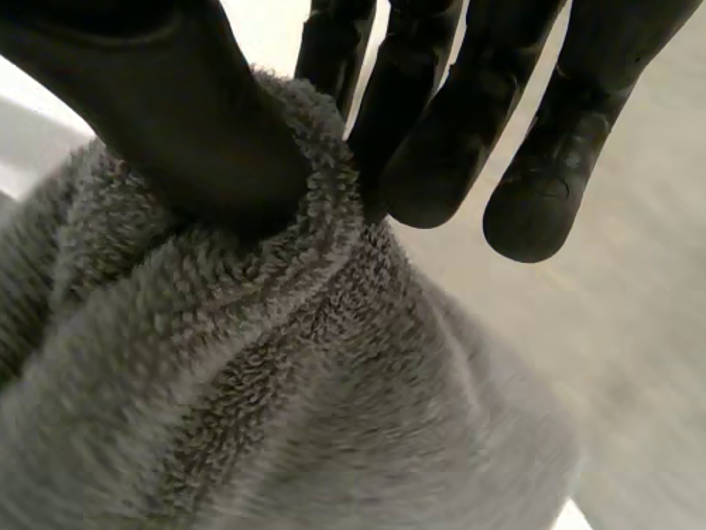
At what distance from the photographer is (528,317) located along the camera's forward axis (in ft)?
2.12

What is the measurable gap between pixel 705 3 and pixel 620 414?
1.491 ft

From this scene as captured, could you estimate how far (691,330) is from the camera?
0.55m

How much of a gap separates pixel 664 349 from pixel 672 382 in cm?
3.2

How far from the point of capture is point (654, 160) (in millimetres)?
602

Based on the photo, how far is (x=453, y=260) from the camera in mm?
723

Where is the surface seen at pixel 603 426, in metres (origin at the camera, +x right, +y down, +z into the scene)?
(0.258, 0.166, 0.572)

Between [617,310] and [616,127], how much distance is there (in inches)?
8.28

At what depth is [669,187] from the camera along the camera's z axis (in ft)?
1.92

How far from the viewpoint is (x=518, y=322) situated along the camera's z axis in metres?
0.65

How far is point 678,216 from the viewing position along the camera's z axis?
1.885 ft

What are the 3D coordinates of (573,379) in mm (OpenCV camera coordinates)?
(239, 124, 601)

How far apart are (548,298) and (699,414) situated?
185mm

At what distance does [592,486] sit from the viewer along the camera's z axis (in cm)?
56.6

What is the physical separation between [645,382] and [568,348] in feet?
0.27

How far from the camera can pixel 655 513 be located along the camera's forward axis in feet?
1.73

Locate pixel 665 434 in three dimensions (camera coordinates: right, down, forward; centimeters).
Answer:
(30.4, 16.5, 53.8)

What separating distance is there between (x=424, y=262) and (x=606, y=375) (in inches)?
10.51
